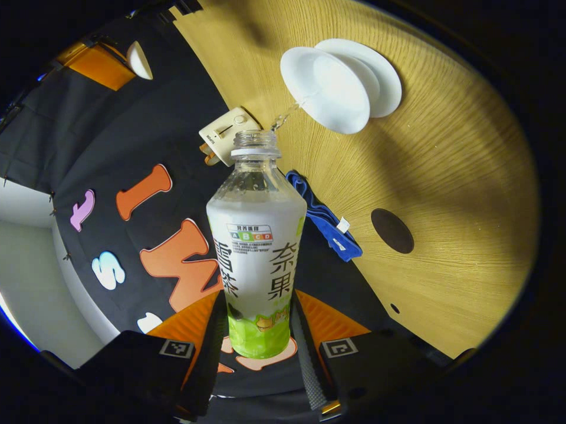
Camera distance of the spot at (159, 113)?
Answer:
The camera is 54.0 centimeters from the spot at (159, 113).
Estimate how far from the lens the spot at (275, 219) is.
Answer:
8.5 centimeters or so.
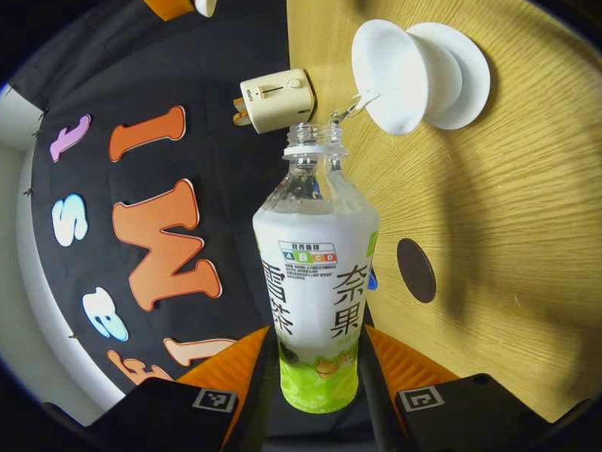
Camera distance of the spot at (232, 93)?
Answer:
The camera is 56.8 centimeters from the spot at (232, 93).
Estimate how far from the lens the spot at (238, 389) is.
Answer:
7.5 centimeters or so.
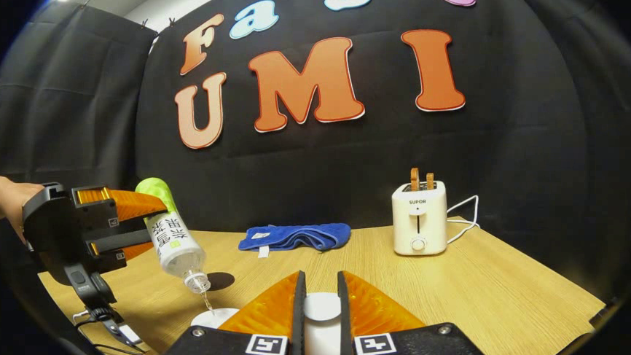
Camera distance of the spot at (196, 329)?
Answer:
The camera is 6.6 centimeters from the spot at (196, 329).
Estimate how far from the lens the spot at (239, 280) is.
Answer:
47.6 centimeters or so.
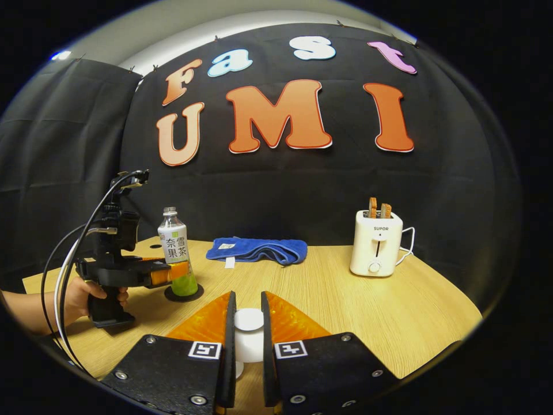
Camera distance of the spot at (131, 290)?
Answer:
The camera is 32.2 centimeters from the spot at (131, 290).
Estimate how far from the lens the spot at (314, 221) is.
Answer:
65.2 centimeters or so.
